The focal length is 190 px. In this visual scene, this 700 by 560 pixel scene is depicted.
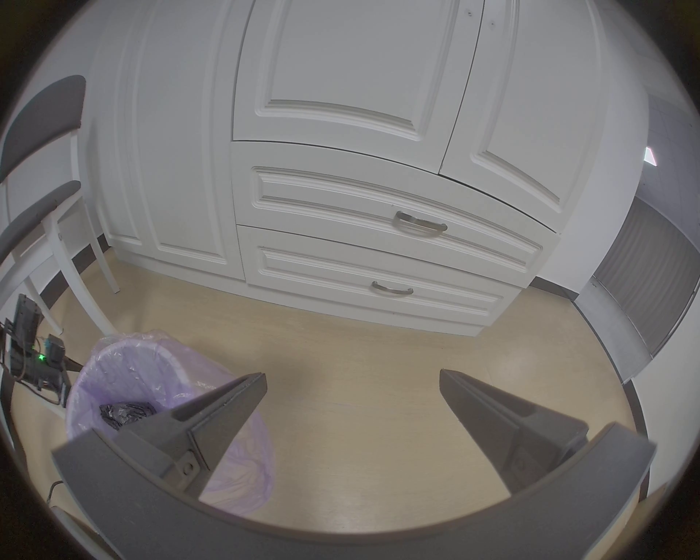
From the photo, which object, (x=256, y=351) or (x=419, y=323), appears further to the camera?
(x=419, y=323)

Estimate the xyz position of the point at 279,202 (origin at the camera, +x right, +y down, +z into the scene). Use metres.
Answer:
(-0.143, -0.159, 0.356)

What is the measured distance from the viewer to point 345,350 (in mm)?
498

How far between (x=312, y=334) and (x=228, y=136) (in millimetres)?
513

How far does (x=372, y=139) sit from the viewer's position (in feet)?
0.897

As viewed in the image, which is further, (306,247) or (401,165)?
(306,247)

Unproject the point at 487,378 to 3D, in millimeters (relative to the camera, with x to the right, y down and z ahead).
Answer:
(444, 318, 485)

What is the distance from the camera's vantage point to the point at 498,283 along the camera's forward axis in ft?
1.430

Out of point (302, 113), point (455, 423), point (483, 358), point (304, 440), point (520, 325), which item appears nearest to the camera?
point (302, 113)

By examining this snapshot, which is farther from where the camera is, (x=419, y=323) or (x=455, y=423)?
(x=419, y=323)

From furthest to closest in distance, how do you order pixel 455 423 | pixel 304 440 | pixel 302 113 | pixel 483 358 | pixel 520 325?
pixel 520 325
pixel 483 358
pixel 455 423
pixel 304 440
pixel 302 113

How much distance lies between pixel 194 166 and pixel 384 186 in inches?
16.26

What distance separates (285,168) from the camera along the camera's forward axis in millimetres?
309

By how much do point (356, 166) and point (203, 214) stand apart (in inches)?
14.96

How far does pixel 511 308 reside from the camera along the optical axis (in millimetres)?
817

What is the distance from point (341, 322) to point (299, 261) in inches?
9.05

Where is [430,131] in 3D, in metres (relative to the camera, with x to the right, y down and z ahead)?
(0.137, -0.255, 0.256)

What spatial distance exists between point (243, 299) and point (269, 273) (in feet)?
0.549

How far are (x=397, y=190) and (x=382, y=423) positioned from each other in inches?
19.27

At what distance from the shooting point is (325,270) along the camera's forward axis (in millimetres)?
456

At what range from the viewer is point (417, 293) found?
0.479 meters

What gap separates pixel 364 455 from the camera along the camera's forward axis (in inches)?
11.94

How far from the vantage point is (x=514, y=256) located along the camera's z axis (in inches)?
14.86
